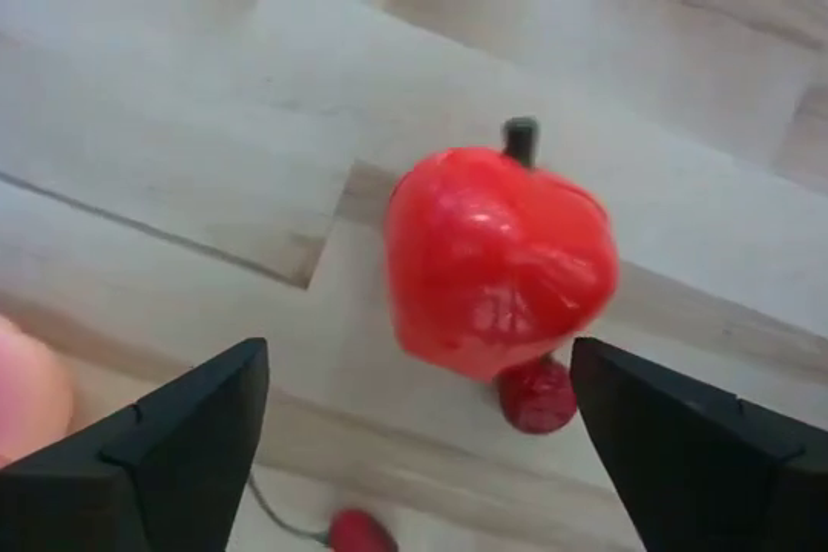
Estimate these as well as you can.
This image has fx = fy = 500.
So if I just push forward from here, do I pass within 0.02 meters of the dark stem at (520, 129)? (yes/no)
No
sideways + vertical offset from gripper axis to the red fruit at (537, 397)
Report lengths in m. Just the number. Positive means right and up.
0.033, -0.029
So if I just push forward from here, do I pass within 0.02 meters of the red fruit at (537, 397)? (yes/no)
No
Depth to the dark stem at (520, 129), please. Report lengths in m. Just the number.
0.152
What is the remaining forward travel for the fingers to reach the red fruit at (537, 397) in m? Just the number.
0.027
